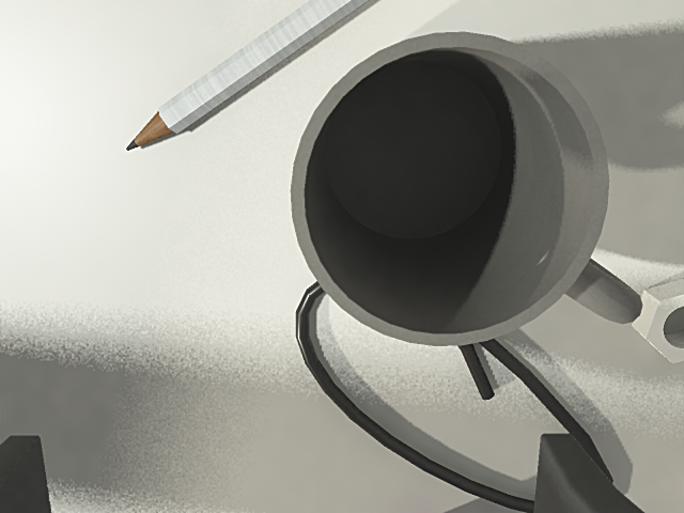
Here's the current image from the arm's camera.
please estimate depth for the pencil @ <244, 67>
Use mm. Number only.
222
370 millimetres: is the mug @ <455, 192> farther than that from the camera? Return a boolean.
false
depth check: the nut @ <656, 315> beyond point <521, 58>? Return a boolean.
true
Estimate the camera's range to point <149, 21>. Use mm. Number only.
228
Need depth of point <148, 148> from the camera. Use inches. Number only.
9.4
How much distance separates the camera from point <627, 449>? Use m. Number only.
0.268
